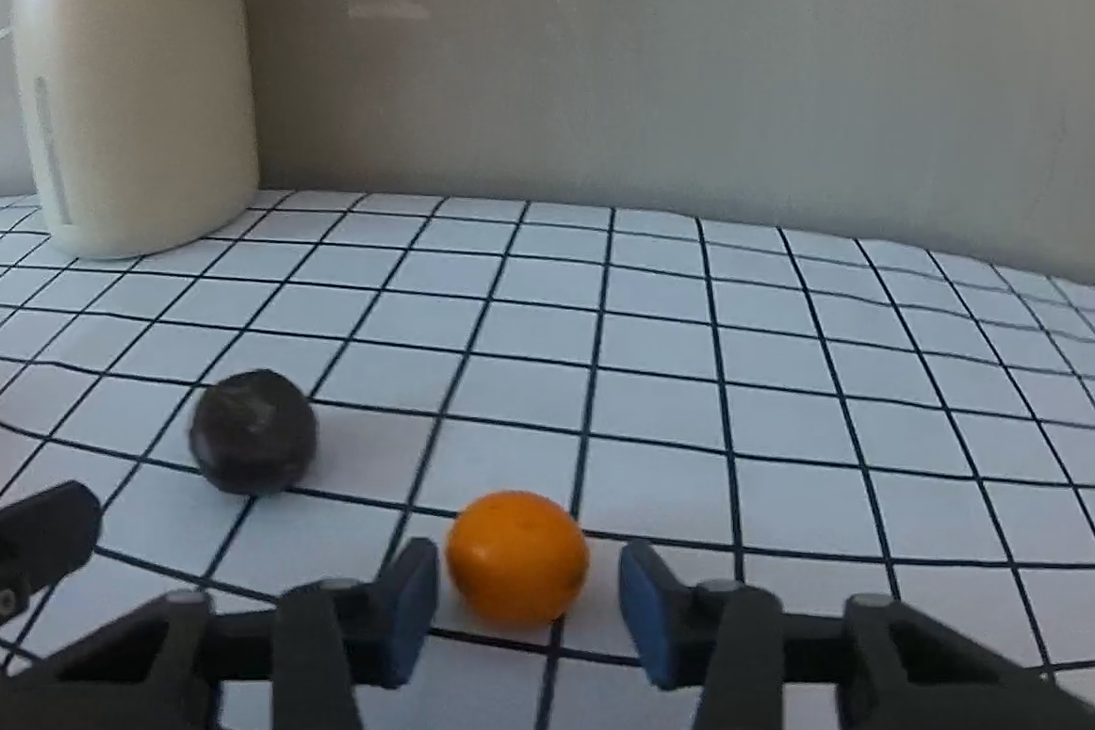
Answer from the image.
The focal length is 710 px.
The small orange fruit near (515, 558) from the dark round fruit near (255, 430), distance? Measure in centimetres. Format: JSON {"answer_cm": 8.8}
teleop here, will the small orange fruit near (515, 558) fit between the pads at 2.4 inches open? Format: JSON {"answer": true}
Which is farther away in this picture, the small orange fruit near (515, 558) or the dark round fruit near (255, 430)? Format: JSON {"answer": "dark round fruit"}
